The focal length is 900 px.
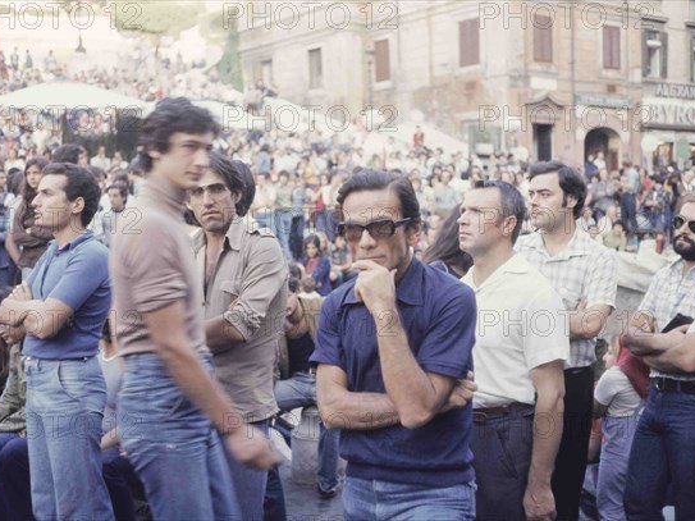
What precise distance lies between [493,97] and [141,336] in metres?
29.0

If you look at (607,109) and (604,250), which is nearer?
(604,250)

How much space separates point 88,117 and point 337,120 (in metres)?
11.4

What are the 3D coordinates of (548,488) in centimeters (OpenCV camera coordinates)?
(75, 85, 335)

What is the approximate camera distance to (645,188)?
72.8 feet

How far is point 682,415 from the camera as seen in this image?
3909mm

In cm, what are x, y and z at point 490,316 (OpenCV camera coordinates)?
(56, 22, 347)

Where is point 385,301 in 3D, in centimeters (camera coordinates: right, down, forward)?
(11, 11, 248)

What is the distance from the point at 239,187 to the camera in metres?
3.59

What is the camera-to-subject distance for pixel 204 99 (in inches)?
1001

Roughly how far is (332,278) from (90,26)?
84.2ft

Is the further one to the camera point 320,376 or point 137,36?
point 137,36

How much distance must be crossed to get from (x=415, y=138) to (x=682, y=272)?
24.3 m

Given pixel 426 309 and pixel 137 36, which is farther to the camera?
pixel 137 36

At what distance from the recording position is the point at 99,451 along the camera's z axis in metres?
3.72

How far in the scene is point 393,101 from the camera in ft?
113

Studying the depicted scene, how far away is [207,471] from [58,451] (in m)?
1.18

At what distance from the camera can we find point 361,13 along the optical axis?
114ft

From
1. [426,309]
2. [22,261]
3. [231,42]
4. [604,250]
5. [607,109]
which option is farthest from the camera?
[231,42]

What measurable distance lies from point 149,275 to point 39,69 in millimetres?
26917

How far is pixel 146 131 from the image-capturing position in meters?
2.73

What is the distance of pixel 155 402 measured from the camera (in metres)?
2.53

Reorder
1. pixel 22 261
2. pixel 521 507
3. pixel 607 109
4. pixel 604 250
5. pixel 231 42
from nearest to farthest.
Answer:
pixel 521 507 < pixel 604 250 < pixel 22 261 < pixel 607 109 < pixel 231 42
